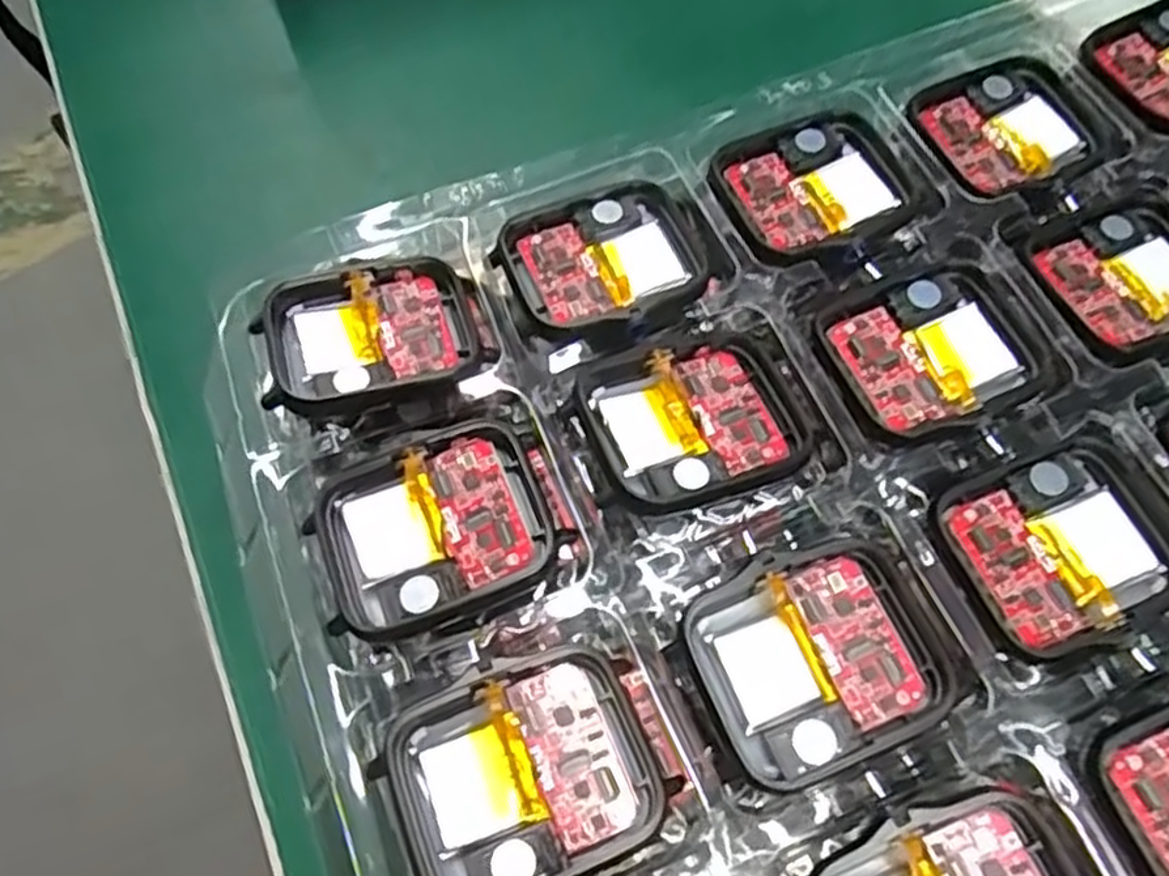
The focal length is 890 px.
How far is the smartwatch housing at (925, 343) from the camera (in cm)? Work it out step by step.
Edges: (846, 402), (1031, 320)
Actual span ≈ 4.4 cm
Span in the image = √((1031 - 846)² + (402 - 320)²) = 202 px
Depth = focal length × actual span / span in the image = 890 × 4.4 / 202 = 19.4 cm
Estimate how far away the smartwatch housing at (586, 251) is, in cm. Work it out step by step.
Edges: (511, 290), (701, 238)
Actual span ≈ 4.5 cm
Span in the image = √((701 - 511)² + (290 - 238)²) = 197 px
Depth = focal length × actual span / span in the image = 890 × 4.5 / 197 = 20.3 cm
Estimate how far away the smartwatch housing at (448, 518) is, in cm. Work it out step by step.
Edges: (330, 622), (564, 528)
Actual span ≈ 4.9 cm
Span in the image = √((564 - 330)² + (622 - 528)²) = 252 px
Depth = focal length × actual span / span in the image = 890 × 4.9 / 252 = 17.3 cm
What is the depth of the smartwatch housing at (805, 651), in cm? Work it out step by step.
Edges: (716, 714), (934, 613)
Actual span ≈ 4.4 cm
Span in the image = √((934 - 716)² + (714 - 613)²) = 240 px
Depth = focal length × actual span / span in the image = 890 × 4.4 / 240 = 16.3 cm
